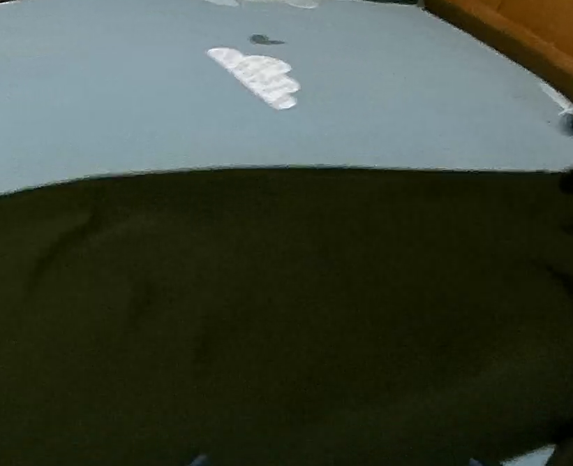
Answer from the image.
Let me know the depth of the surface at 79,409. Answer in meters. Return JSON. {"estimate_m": 0.195}
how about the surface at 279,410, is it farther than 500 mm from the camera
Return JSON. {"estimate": false}
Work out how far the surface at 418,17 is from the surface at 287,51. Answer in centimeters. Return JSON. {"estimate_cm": 43.4}
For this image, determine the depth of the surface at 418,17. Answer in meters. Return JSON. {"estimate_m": 0.867}
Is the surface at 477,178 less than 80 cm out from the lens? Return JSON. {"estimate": true}
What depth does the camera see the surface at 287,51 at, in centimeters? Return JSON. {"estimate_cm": 55.4}
